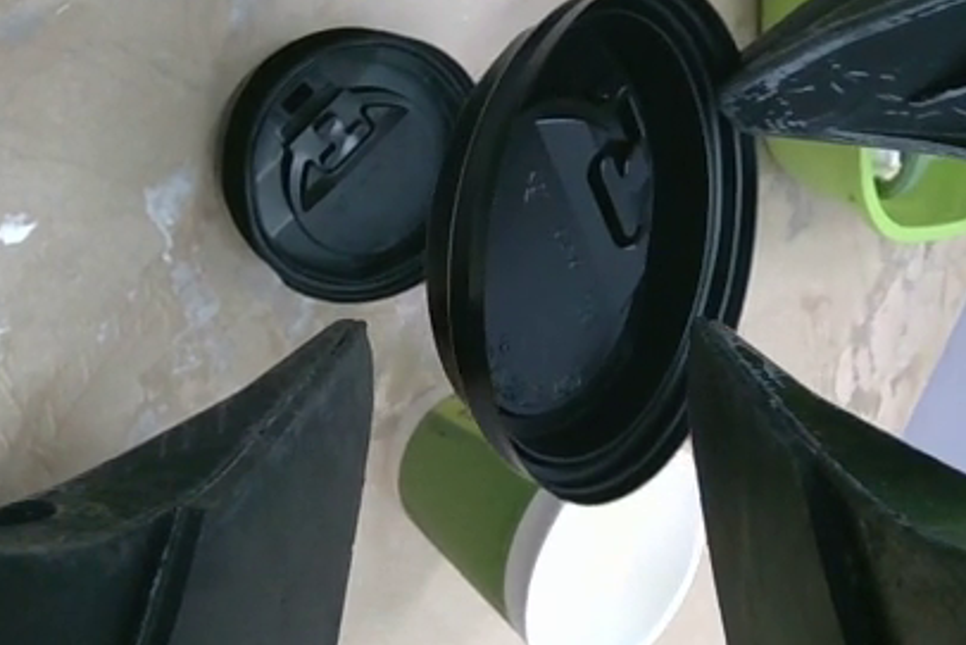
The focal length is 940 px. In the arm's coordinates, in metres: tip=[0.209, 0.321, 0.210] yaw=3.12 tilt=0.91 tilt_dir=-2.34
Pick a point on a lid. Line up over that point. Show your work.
Lid: pixel (336, 129)
Going straight down, the gripper lands at: (115, 160)
Gap right in the picture ≈ 0.062 m
Gap up in the picture ≈ 0.007 m
Picture right, in the arm's axes = (cos(yaw), sin(yaw)) = (cos(3.12), sin(3.12)) = (-1.000, 0.022)
Picture up, in the arm's axes = (-sin(yaw), cos(yaw)) = (-0.022, -1.000)
Move = gap right × picture right + gap up × picture up = 0.062 × (-1.000, 0.022) + 0.007 × (-0.022, -1.000) = (-0.062, -0.006) m
Goal = tip + move = (0.209, 0.321) + (-0.062, -0.006) = (0.147, 0.315) m
Distance to move = √((-0.062)² + (-0.006)²) = 0.062 m
Lined up before the move (within 0.02 m)? 0.062 ≥ 0.02, so no
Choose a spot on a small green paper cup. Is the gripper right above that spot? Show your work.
Small green paper cup: pixel (591, 581)
Going straight down, the gripper lands at: (115, 160)
Gap right in the picture ≈ 0.108 m
Gap up in the picture ≈ -0.145 m
Picture right, in the arm's axes = (cos(yaw), sin(yaw)) = (cos(3.12), sin(3.12)) = (-1.000, 0.022)
Picture up, in the arm's axes = (-sin(yaw), cos(yaw)) = (-0.022, -1.000)
Move = gap right × picture right + gap up × picture up = 0.108 × (-1.000, 0.022) + (-0.145) × (-0.022, -1.000) = (-0.105, 0.147) m
Goal = tip + move = (0.209, 0.321) + (-0.105, 0.147) = (0.104, 0.468) m
Distance to move = √((-0.105)² + 0.147²) = 0.181 m
Lined up (within 0.02 m)? 0.181 ≥ 0.02, so no
